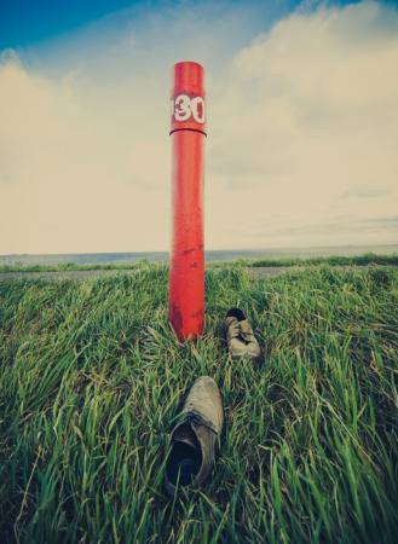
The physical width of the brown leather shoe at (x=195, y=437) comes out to 9.8 cm.
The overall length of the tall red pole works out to 81.4 cm.
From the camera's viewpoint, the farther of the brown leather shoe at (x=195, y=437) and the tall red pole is the tall red pole.
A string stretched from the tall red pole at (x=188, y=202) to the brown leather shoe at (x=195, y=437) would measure 63.0 cm.
